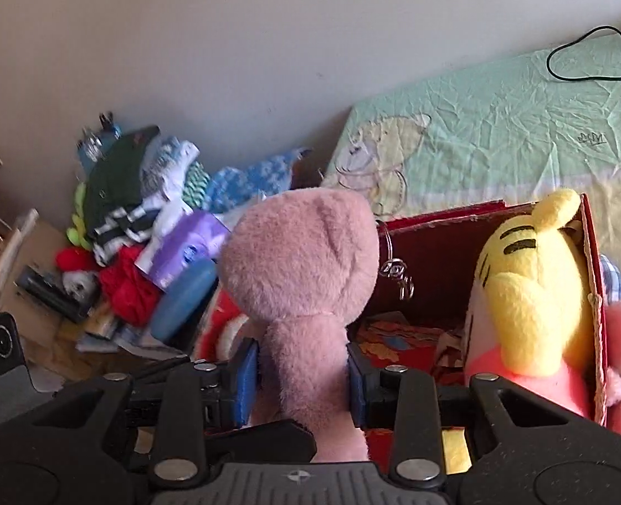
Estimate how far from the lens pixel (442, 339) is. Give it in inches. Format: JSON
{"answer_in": 11.2}
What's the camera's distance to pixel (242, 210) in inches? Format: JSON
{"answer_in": 28.8}
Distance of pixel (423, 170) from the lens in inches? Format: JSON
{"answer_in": 19.6}
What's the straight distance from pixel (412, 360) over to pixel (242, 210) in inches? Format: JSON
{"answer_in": 19.5}
